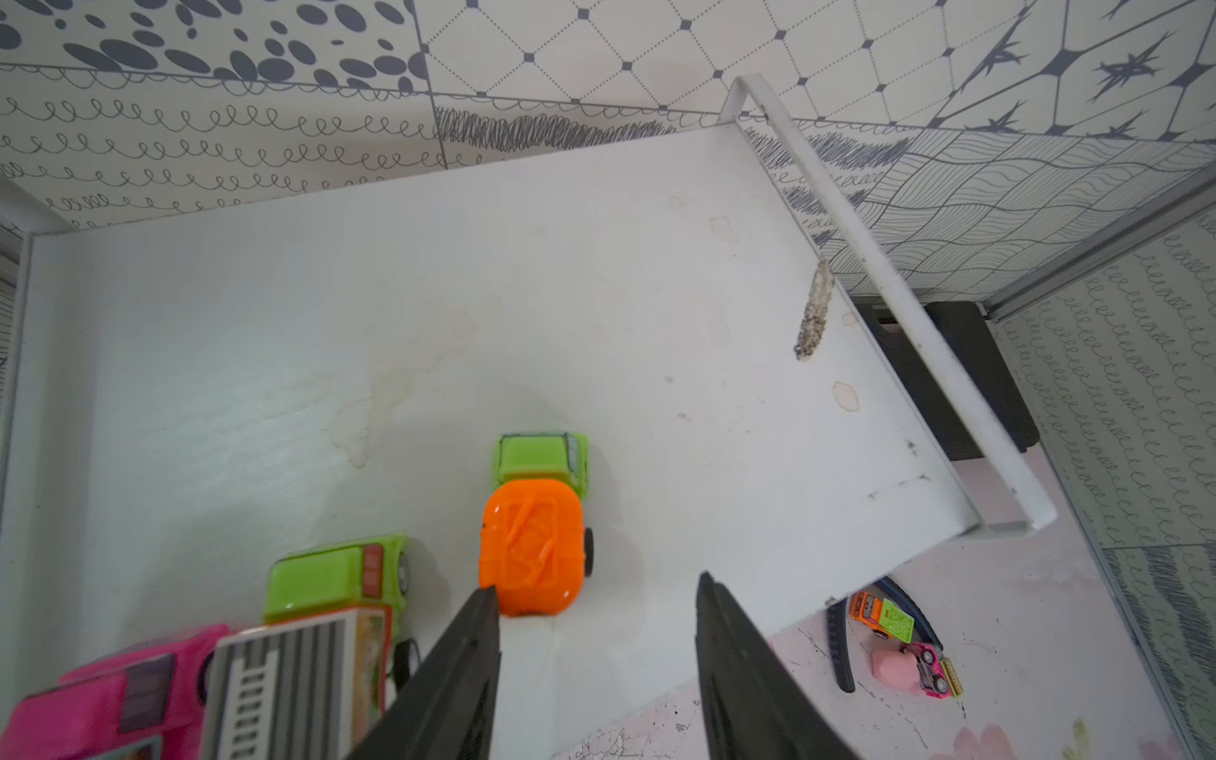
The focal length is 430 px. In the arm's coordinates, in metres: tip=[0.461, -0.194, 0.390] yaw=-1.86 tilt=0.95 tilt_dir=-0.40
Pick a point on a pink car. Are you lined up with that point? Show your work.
Pink car: pixel (112, 691)
Where the gripper would land if lowered straight down: (581, 609)
Offset right in the image ≈ -0.098 m
Offset up in the image ≈ -0.013 m
Image right, in the arm's axes = (cos(yaw), sin(yaw)) = (cos(-1.86), sin(-1.86)) = (-0.285, -0.958)
Image up, in the arm's axes = (-sin(yaw), cos(yaw)) = (0.958, -0.285)
Move = offset right * image right + offset up * image up = -0.098 * (-0.285, -0.958) + (-0.013) * (0.958, -0.285) = (0.015, 0.098) m
Target = tip + move = (0.461, -0.194) + (0.015, 0.098) = (0.476, -0.096) m
Distance to move = sqrt(0.015^2 + 0.098^2) = 0.099 m
Lined up (within 0.02 m)? 0.099 >= 0.02, so no
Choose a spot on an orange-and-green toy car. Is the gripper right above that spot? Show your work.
Orange-and-green toy car: pixel (536, 526)
Where the gripper would land if lowered straight down: (581, 609)
Offset right in the image ≈ -0.015 m
Offset up in the image ≈ 0.018 m
Image right, in the arm's axes = (cos(yaw), sin(yaw)) = (cos(-1.86), sin(-1.86)) = (-0.285, -0.958)
Image up, in the arm's axes = (-sin(yaw), cos(yaw)) = (0.958, -0.285)
Move = offset right * image right + offset up * image up = -0.015 * (-0.285, -0.958) + 0.018 * (0.958, -0.285) = (0.022, 0.009) m
Target = tip + move = (0.461, -0.194) + (0.022, 0.009) = (0.483, -0.185) m
Distance to move = sqrt(0.022^2 + 0.009^2) = 0.024 m
Lined up (within 0.02 m)? 0.024 >= 0.02, so no
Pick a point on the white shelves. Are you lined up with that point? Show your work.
White shelves: pixel (591, 296)
Where the gripper would land if lowered straight down: (581, 609)
Offset right in the image ≈ 0.002 m
Offset up in the image ≈ 0.103 m
Image right, in the arm's axes = (cos(yaw), sin(yaw)) = (cos(-1.86), sin(-1.86)) = (-0.285, -0.958)
Image up, in the arm's axes = (-sin(yaw), cos(yaw)) = (0.958, -0.285)
Move = offset right * image right + offset up * image up = 0.002 * (-0.285, -0.958) + 0.103 * (0.958, -0.285) = (0.098, -0.031) m
Target = tip + move = (0.461, -0.194) + (0.098, -0.031) = (0.559, -0.225) m
Distance to move = sqrt(0.098^2 + (-0.031)^2) = 0.103 m
Lined up (within 0.02 m)? 0.103 >= 0.02, so no
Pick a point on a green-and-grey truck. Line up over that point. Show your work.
Green-and-grey truck: pixel (336, 578)
Where the gripper would land if lowered straight down: (581, 609)
Offset right in the image ≈ -0.060 m
Offset up in the image ≈ 0.007 m
Image right, in the arm's axes = (cos(yaw), sin(yaw)) = (cos(-1.86), sin(-1.86)) = (-0.285, -0.958)
Image up, in the arm's axes = (-sin(yaw), cos(yaw)) = (0.958, -0.285)
Move = offset right * image right + offset up * image up = -0.060 * (-0.285, -0.958) + 0.007 * (0.958, -0.285) = (0.024, 0.055) m
Target = tip + move = (0.461, -0.194) + (0.024, 0.055) = (0.485, -0.139) m
Distance to move = sqrt(0.024^2 + 0.055^2) = 0.060 m
Lined up before the move (within 0.02 m)? 0.060 >= 0.02, so no
